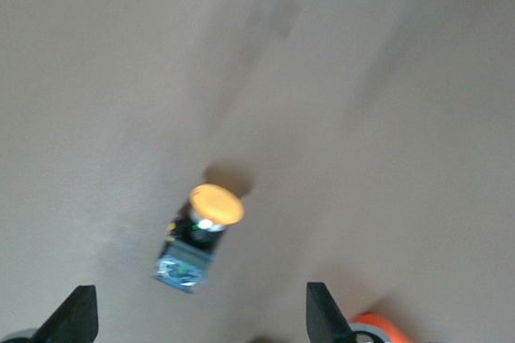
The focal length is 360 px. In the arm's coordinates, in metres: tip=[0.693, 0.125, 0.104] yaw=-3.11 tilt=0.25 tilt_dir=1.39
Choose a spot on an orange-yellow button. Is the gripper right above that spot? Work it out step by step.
Orange-yellow button: pixel (214, 202)
Spot straight below the gripper: (216, 210)
Offset right in the picture ≈ -0.003 m
Offset up in the picture ≈ 0.002 m
Picture right, in the arm's axes = (cos(yaw), sin(yaw)) = (cos(-3.11), sin(-3.11)) = (-1.000, -0.032)
Picture up, in the arm's axes = (-sin(yaw), cos(yaw)) = (0.032, -1.000)
Move = offset right * picture right + offset up * picture up = -0.003 * (-1.000, -0.032) + 0.002 * (0.032, -1.000) = (0.003, -0.002) m
New position = tip + move = (0.693, 0.125) + (0.003, -0.002) = (0.696, 0.123) m
Distance to move = sqrt(0.003^2 + (-0.002)^2) = 0.004 m
Lined up (within 0.02 m)? 0.004 < 0.02, so yes
